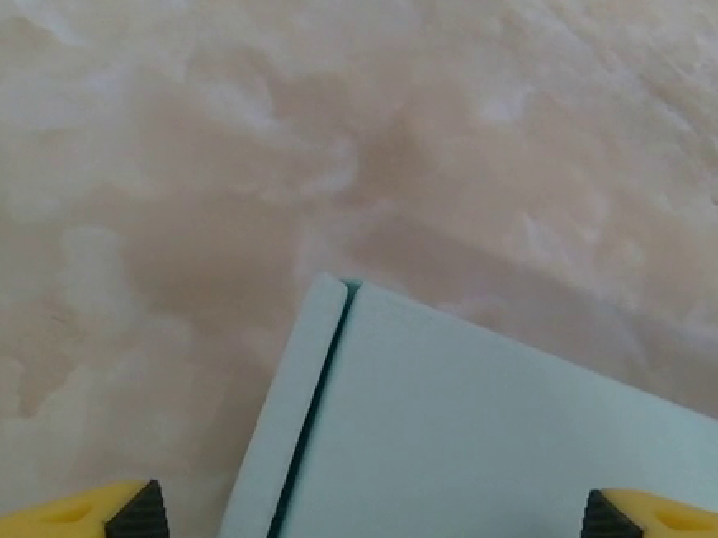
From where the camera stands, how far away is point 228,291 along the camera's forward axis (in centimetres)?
14.6

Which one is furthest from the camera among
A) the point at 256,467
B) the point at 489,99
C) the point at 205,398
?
the point at 489,99

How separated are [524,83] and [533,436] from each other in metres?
0.14

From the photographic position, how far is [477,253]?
0.17 metres

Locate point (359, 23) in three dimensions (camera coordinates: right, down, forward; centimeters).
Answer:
(0.0, -7.0, 18.7)

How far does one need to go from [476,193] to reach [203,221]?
0.246 feet

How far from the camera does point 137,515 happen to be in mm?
83

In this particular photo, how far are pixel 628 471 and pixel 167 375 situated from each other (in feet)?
0.29

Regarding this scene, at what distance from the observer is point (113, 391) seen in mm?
130

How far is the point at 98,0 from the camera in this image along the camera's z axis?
0.16 metres

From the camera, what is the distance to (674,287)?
19.3 cm

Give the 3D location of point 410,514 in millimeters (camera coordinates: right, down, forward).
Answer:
(7, 33, 88)

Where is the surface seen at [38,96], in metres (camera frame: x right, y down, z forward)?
(-0.072, -0.039, 0.147)

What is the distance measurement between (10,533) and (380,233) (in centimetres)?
10.9

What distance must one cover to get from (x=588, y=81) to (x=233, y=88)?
11.8 centimetres

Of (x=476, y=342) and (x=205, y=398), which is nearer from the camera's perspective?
(x=476, y=342)

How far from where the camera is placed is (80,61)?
0.15 meters

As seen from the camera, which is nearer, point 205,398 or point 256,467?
point 256,467

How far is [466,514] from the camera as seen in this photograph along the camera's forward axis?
0.294 ft

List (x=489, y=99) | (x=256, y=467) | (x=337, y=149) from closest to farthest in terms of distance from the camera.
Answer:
1. (x=256, y=467)
2. (x=337, y=149)
3. (x=489, y=99)

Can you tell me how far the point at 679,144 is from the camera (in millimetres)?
217

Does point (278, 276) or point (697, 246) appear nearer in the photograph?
point (278, 276)

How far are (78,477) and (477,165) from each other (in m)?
0.13
